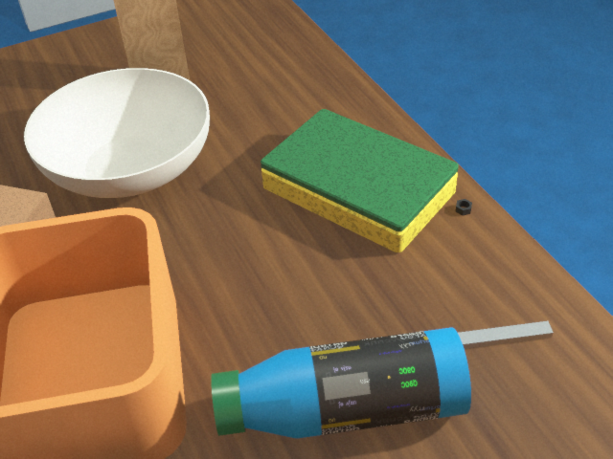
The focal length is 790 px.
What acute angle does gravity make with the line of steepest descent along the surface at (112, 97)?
About 33°

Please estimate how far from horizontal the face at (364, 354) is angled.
About 6°

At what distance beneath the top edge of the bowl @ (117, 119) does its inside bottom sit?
About 3.8 cm

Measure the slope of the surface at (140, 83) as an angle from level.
About 72°

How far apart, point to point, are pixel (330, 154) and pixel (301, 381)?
About 18.7 cm

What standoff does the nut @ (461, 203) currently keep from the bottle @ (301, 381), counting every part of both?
About 11.5 cm

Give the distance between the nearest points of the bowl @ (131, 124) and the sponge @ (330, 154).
About 4.0 cm

